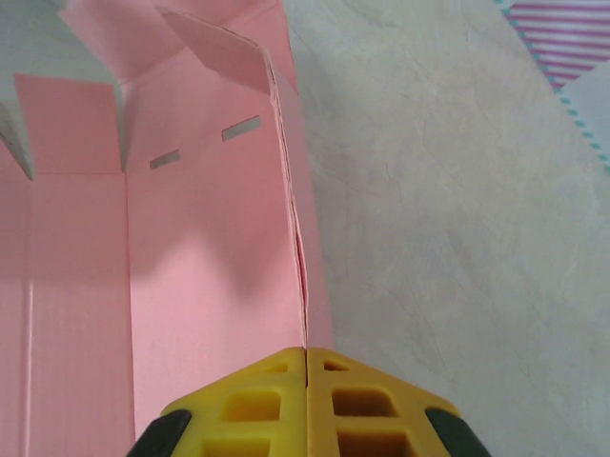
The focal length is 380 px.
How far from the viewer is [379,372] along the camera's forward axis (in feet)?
0.254

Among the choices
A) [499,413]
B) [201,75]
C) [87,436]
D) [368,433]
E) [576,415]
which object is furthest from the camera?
[576,415]

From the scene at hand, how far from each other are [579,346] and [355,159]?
0.692ft

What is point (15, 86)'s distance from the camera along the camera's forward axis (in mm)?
148

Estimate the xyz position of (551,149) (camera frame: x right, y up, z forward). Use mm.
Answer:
(205, 65, 303)

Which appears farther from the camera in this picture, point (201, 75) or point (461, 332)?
point (461, 332)

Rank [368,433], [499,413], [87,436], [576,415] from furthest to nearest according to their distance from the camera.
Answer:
[576,415]
[499,413]
[87,436]
[368,433]

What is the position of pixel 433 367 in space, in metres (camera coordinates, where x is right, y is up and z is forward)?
(0.079, -0.082, 0.221)

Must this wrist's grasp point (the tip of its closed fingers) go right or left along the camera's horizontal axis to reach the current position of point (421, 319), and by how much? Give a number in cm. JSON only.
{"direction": "right", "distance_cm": 7.2}

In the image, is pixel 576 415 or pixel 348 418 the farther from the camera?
pixel 576 415

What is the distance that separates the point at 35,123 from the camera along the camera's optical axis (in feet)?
0.504

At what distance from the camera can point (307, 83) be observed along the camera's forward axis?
0.773 feet

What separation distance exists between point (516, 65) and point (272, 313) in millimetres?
309

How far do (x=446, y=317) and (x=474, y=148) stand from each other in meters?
0.127

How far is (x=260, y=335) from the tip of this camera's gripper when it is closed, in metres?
0.051

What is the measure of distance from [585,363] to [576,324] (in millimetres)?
27

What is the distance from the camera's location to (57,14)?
193 mm

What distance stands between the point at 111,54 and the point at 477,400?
28.0cm

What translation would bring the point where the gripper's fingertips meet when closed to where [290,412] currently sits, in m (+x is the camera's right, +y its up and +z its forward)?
(-0.003, 0.004, -0.030)

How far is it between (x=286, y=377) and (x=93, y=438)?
0.121 m

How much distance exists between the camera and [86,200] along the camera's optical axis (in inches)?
6.50

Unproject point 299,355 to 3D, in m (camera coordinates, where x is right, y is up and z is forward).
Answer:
(0.000, -0.029, 0.085)

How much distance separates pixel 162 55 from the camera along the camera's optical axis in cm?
18.1

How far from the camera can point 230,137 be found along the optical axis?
16.1 centimetres

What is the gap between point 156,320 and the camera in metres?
0.165

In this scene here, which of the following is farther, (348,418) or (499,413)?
(499,413)

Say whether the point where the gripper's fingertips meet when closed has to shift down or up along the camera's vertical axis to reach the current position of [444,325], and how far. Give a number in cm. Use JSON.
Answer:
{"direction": "down", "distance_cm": 2.4}
